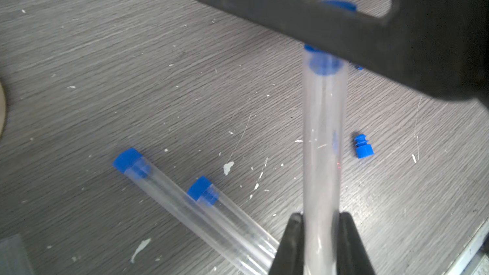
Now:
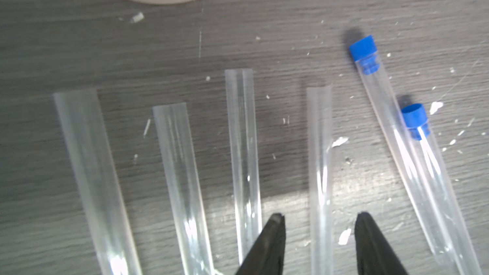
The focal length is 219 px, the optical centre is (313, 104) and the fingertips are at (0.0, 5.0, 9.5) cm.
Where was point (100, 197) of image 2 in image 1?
out of view
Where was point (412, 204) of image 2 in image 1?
[233, 264]
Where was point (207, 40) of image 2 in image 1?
out of view
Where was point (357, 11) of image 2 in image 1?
[122, 132]
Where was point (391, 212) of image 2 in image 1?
out of view
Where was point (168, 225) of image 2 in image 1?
out of view
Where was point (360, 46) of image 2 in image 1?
[120, 162]
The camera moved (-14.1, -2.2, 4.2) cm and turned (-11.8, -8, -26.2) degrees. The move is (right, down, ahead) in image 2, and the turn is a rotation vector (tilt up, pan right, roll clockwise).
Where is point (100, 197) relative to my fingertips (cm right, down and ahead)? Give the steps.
In image 1: out of view, so can't triangulate
Estimated depth ≈ 12.3 cm
Right of the camera ≈ -12.0 cm
Down from the camera ≈ 4.9 cm
Offset = (right, down, depth) - fingertips = (-12.0, 4.9, 12.3) - (0.0, 5.0, 9.5) = (-12.0, -0.1, 2.8) cm
Between the fingers? no
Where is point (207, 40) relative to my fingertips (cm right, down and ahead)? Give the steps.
In image 1: out of view, so can't triangulate
Estimated depth ≈ 12.9 cm
Right of the camera ≈ -6.2 cm
Down from the camera ≈ -3.5 cm
Offset = (right, down, depth) - fingertips = (-6.2, -3.5, 12.9) - (0.0, 5.0, 9.5) = (-6.2, -8.5, 3.4) cm
Between the fingers? no
